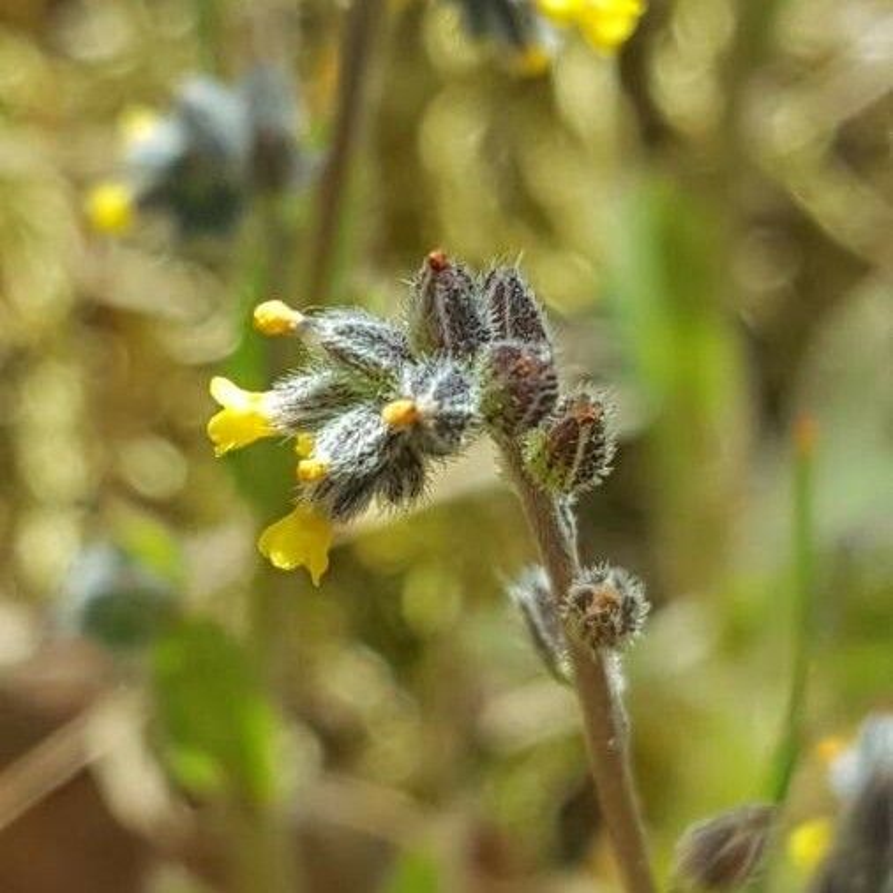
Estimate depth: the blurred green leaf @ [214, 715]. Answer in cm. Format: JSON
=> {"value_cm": 11.3}
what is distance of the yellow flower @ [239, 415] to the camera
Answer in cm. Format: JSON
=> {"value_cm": 8.1}
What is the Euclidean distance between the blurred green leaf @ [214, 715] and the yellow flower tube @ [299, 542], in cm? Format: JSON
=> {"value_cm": 3.4}
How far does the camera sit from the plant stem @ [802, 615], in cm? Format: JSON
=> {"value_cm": 9.6}
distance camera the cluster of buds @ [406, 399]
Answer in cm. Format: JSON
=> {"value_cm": 7.7}
